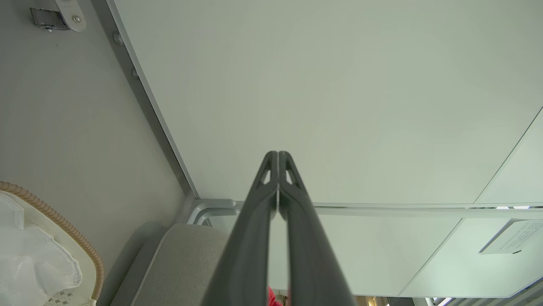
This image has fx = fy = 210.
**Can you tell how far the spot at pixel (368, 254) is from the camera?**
The camera is separated from the spot at pixel (368, 254) by 1.061 m.

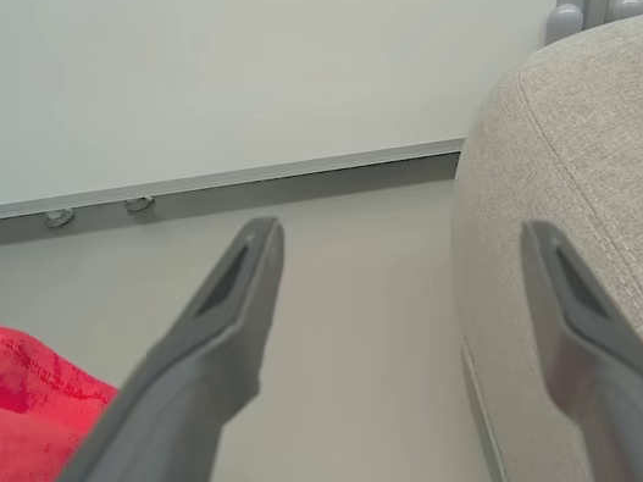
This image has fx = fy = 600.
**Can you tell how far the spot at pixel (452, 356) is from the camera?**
The camera is separated from the spot at pixel (452, 356) by 0.601 m.

